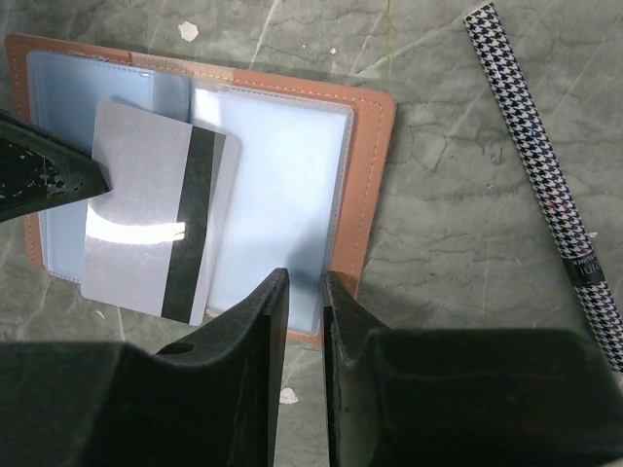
1. Range to pixel (x=80, y=129)? Answer in cm. Roughly is fine. Number only.
15
2. Along the viewing direction, how far away is pixel (x=407, y=321)? Answer in cm. Roughly is fine. Number only.
15
3. Hey, which is nearer the camera, the black-and-white houndstooth pen at pixel (x=545, y=165) or pixel (x=2, y=267)?
black-and-white houndstooth pen at pixel (x=545, y=165)
4. At what distance from the camera does pixel (x=603, y=318) appear? Answer in cm. Roughly is fine. Number only.
13
5. From this vantage point, how far off is pixel (x=350, y=299)? Answer in cm. Roughly is fine. Number only.
11
6. Would you say pixel (x=591, y=377) lies more than 2 cm from where the camera is?
yep
7. Find the distance between the black-and-white houndstooth pen at pixel (x=545, y=165) and pixel (x=603, y=318). Answer in cm. Roughly is fine. Number only.
6
